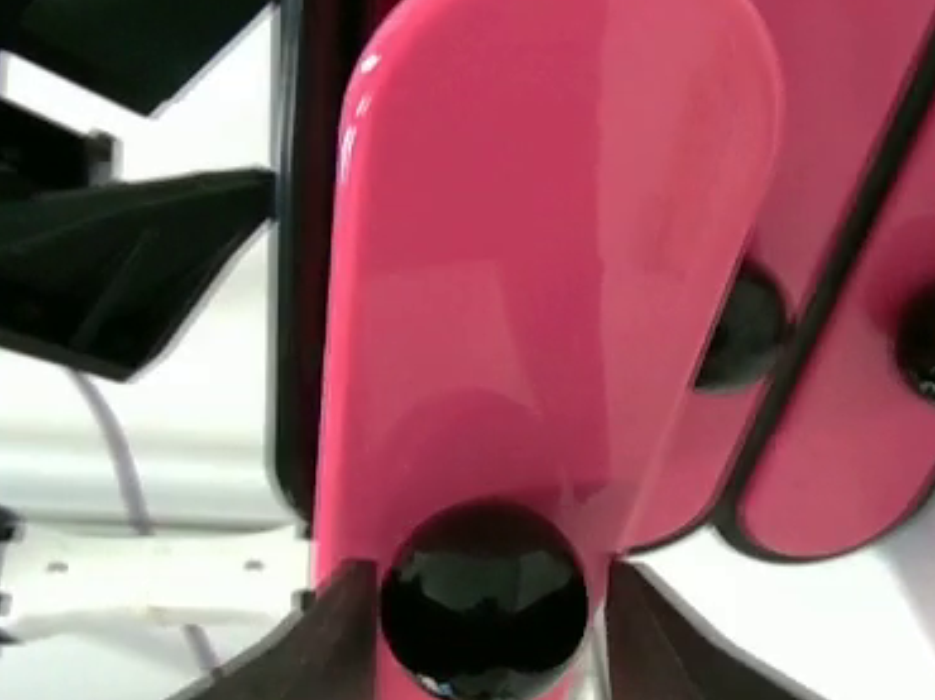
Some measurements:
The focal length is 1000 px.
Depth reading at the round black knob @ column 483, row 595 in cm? 13.5 cm.
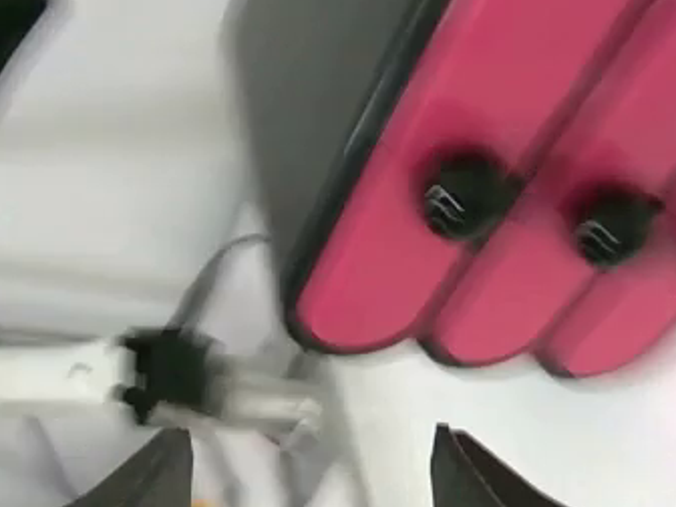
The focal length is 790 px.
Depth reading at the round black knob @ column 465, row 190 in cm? 22.3 cm.
